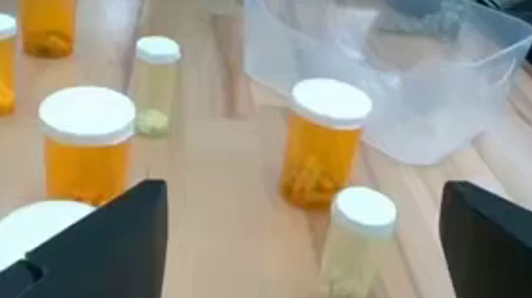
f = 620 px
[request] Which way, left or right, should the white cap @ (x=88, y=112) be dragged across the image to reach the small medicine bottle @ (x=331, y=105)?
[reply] right
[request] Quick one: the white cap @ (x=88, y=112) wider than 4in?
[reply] No
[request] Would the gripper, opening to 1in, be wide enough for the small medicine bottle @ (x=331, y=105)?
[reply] No
